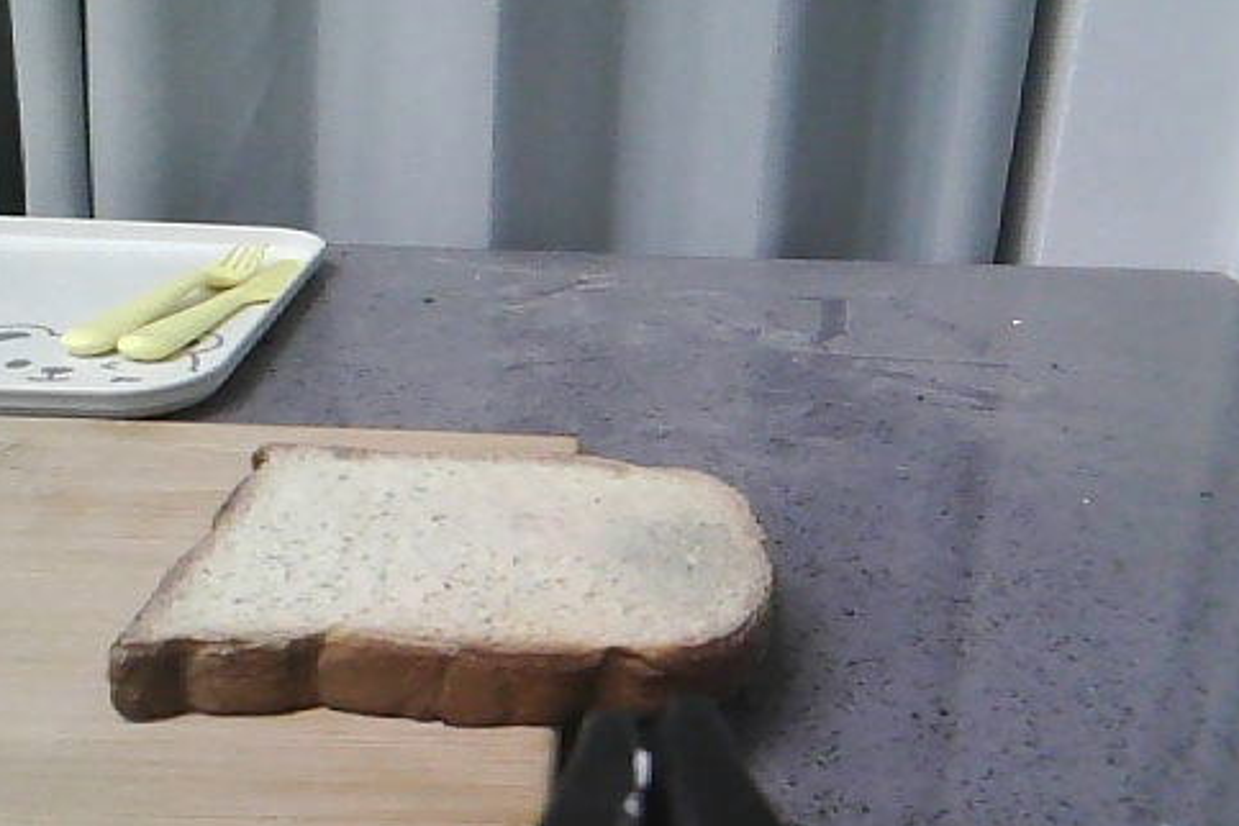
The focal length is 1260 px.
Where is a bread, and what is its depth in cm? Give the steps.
Pixel: (455, 588)
Opposite edges: (163, 582), (771, 592)
Apparent span = sqrt((771 - 163)^2 + (592 - 582)^2) = 608 px
True span ≈ 13.6 cm
Depth = focal length * true span / apparent span = 1260 * 13.6 / 608 = 28.2 cm
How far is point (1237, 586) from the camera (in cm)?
37.3
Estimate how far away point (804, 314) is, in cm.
63.4
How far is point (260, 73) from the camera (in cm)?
73.8
